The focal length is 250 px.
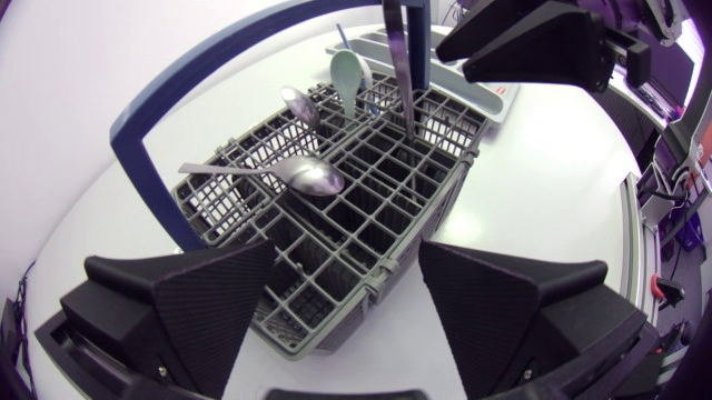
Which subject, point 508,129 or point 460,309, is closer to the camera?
point 460,309

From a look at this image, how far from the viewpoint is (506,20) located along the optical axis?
12.9 centimetres

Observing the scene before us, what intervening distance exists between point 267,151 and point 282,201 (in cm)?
5.7

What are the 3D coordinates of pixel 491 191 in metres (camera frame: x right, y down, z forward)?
(0.180, 0.013, 0.276)

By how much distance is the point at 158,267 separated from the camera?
4.7 centimetres

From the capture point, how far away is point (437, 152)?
0.542 ft

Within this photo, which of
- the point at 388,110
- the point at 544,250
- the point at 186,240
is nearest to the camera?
the point at 186,240

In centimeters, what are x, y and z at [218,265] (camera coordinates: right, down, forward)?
(-3.6, 2.4, 6.3)

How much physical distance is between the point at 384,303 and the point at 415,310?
0.097 ft

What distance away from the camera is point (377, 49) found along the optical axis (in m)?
0.469

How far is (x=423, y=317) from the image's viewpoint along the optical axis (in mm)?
196

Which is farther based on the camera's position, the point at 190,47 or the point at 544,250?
the point at 190,47

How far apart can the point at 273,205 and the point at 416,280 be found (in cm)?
15.8

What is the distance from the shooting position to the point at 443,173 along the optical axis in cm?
15.7

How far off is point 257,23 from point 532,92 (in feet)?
1.956

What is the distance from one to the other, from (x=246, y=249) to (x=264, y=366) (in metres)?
0.173

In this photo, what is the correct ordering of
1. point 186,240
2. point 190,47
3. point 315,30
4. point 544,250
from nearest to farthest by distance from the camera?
1. point 186,240
2. point 544,250
3. point 190,47
4. point 315,30

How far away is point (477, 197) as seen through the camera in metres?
0.273

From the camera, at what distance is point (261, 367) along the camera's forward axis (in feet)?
0.565

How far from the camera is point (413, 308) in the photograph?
0.202 metres

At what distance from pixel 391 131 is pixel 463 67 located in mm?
77

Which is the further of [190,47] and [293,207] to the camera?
[190,47]

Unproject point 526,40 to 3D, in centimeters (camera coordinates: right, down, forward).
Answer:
(9.0, -7.1, 8.7)
